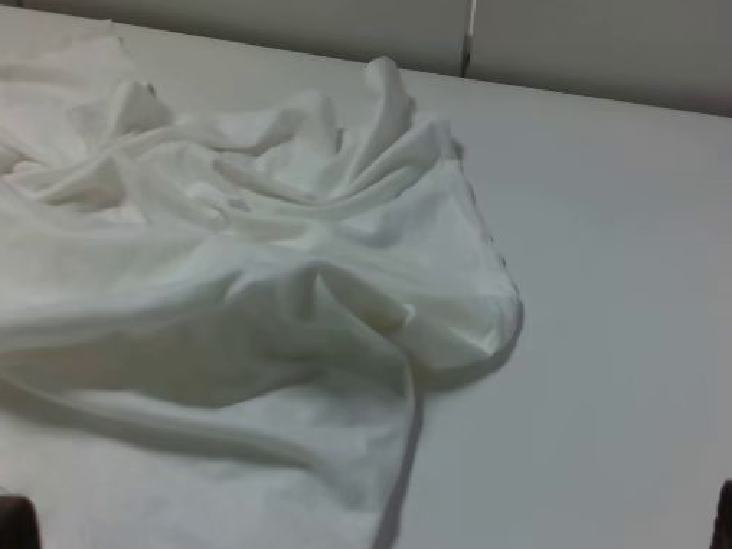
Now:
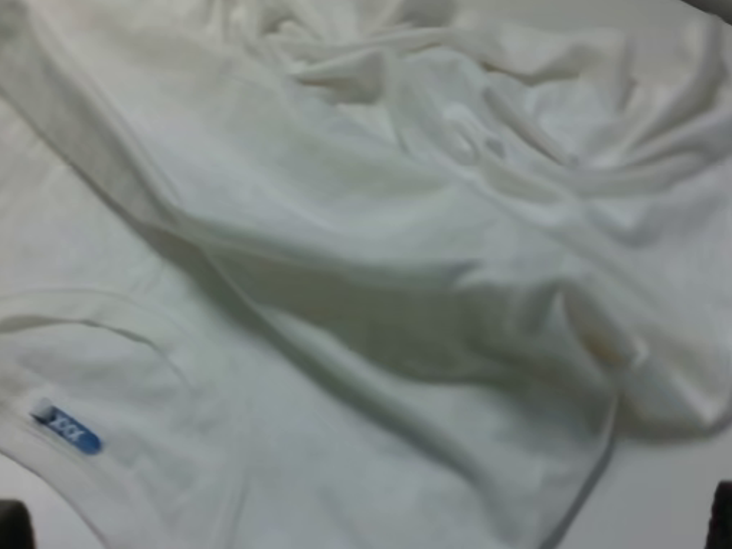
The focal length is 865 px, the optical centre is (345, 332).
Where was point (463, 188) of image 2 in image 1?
[219, 239]
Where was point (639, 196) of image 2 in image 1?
[374, 208]
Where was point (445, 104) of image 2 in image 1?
[185, 185]
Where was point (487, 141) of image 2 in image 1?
[230, 202]
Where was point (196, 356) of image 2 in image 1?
[10, 465]
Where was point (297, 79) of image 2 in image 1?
[43, 202]
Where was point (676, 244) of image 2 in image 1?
[417, 234]
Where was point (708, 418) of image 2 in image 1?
[488, 351]
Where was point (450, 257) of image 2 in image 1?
[217, 279]
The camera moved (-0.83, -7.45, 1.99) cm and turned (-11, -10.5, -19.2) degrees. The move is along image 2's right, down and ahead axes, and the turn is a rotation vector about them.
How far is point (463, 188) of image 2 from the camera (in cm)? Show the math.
Same point in image 1: (219, 239)
Lens distortion: small
Corrected for the turn = (219, 239) rotated by (11, 10.5, 19.2) degrees = (441, 58)
Disparity in y = 58 - 188 = -130 px
Pixels from centre = 58 - 332 = -274 px
Depth = (focal length * move down - pixels from centre * move ahead) / disparity = (865 * (-7.45) - (-274) * 1.99) / (-130) = (-6444.25 - (-545.26)) / (-130) = -5898.99 / (-130) = 45.4 cm
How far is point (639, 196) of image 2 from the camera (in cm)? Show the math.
Same point in image 1: (374, 208)
Lens distortion: small
Corrected for the turn = (374, 208) rotated by (11, 10.5, 19.2) degrees = (610, 74)
Disparity in y = 74 - 196 = -122 px
Pixels from centre = 74 - 332 = -258 px
Depth = (focal length * move down - pixels from centre * move ahead) / disparity = (865 * (-7.45) - (-258) * 1.99) / (-122) = (-6444.25 - (-513.42)) / (-122) = -5930.83 / (-122) = 48.6 cm
